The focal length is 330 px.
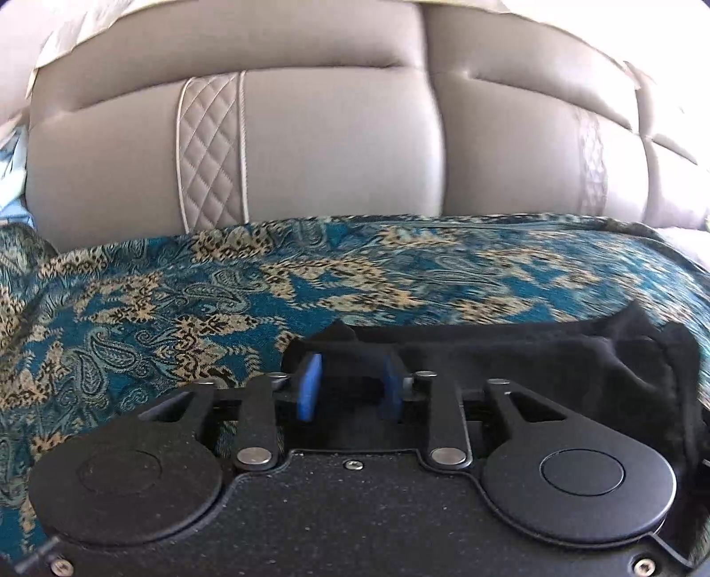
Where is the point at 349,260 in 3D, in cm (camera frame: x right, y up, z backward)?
(-0.4, 1.9, -33.8)

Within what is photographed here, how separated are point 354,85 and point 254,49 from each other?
0.148 metres

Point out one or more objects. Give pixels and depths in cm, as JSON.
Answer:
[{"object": "teal-and-gold paisley throw", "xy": [147, 311], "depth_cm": 25.6}]

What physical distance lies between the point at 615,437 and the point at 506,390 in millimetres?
38

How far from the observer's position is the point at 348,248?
36.5 centimetres

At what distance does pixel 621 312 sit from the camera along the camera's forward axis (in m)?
0.216

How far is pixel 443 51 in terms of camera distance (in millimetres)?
427

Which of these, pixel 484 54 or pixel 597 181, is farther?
pixel 597 181

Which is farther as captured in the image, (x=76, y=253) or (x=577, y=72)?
(x=577, y=72)

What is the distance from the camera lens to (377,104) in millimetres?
398

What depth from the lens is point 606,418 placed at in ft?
0.425

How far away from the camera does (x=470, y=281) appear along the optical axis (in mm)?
300

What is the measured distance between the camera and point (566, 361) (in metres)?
0.160

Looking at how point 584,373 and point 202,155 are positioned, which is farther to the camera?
point 202,155

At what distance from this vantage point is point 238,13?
32.3 cm

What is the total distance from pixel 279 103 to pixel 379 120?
0.132 meters

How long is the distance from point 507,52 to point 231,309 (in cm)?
57.6

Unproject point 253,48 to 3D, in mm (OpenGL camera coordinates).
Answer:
(-135, 312, -352)
